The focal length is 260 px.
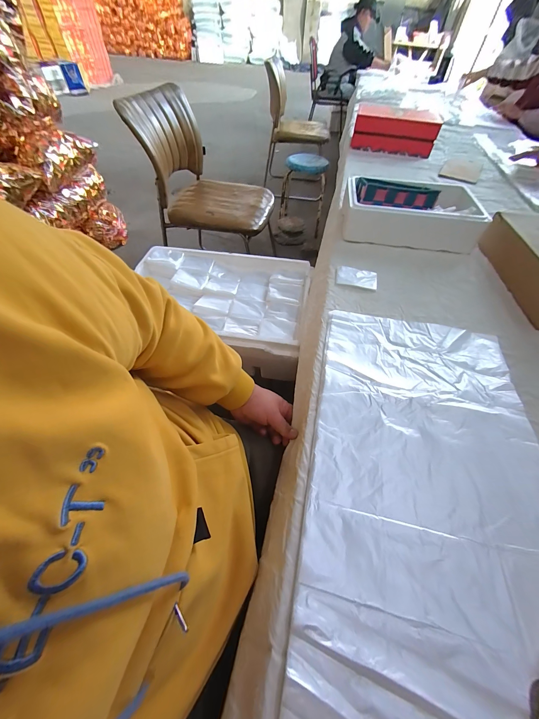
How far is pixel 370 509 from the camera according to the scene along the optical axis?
32.0 cm

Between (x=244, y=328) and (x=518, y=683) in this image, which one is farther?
(x=244, y=328)

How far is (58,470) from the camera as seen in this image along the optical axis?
137mm

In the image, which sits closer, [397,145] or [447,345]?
[447,345]

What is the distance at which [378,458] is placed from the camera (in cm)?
35.6

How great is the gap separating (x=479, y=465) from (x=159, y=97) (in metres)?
1.589

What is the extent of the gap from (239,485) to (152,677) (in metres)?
0.174

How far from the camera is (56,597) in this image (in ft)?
0.454

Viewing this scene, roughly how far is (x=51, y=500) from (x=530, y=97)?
241.7 centimetres

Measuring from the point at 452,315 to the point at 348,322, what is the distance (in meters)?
0.212

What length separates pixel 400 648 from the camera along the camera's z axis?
0.250m

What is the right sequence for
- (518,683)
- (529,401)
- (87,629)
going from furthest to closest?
(529,401)
(518,683)
(87,629)

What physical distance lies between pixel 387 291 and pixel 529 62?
1969 mm

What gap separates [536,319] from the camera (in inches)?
19.77

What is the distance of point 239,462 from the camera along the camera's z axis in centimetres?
35.6

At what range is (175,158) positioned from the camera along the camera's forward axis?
3.705 feet

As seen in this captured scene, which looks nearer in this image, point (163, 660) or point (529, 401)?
point (163, 660)

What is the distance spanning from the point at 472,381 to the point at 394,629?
35.3cm

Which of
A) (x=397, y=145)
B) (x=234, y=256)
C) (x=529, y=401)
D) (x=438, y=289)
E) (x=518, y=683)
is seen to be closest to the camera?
(x=518, y=683)

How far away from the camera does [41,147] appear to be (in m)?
1.138

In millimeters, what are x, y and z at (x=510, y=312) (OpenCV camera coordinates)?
(485, -94, 532)

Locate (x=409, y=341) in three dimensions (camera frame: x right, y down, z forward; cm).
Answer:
(25.3, -3.2, 47.6)

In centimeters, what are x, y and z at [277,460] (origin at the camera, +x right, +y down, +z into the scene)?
(1.2, 16.0, 41.7)
